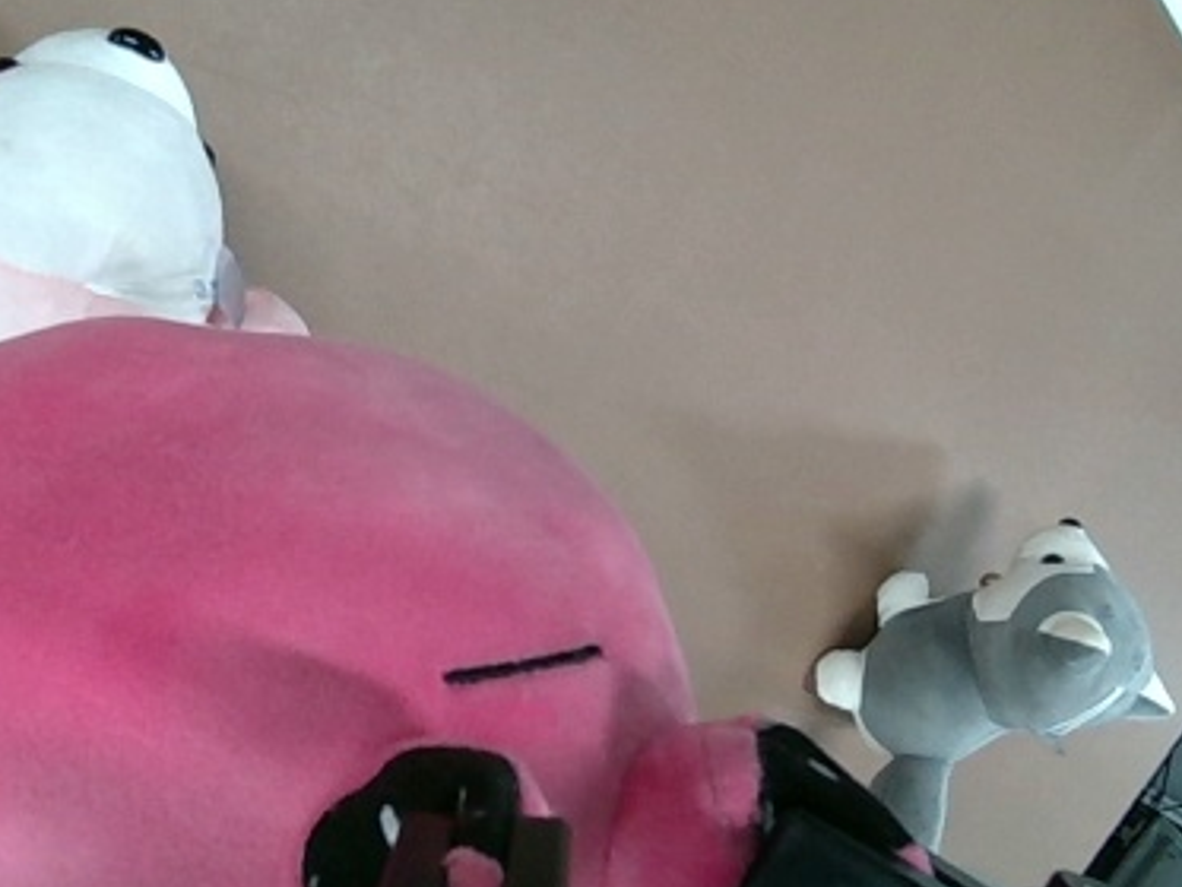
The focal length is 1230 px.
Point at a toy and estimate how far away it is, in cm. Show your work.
Position in the image: (1044, 654)
Opposite edges: (867, 738), (1126, 591)
Span in the image = √((1126 - 867)² + (738 - 591)²) = 298 px
Real span ≈ 18.6 cm
Depth = focal length · real span / span in the image = 1230 · 18.6 / 298 = 76.8 cm
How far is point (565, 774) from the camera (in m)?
0.205
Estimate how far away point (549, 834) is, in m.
0.153
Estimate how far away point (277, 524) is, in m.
0.202
